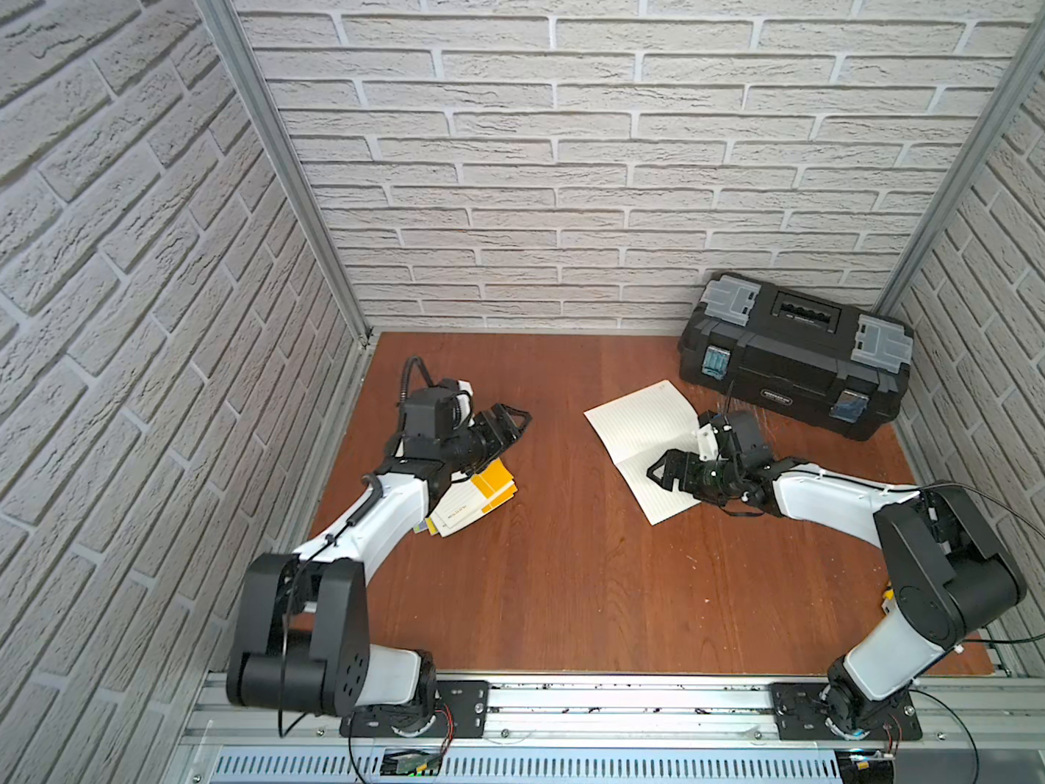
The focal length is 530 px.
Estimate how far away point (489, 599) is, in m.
0.86
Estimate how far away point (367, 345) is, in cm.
123.4
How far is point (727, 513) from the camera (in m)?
0.81
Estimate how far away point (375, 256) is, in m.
1.12
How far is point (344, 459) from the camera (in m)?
1.02
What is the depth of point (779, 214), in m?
1.04
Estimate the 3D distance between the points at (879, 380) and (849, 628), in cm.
41.4
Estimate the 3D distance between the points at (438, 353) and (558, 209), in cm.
42.1
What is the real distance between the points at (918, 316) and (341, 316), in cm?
123.2
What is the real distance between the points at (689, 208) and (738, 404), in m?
0.41
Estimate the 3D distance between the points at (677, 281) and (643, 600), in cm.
66.4
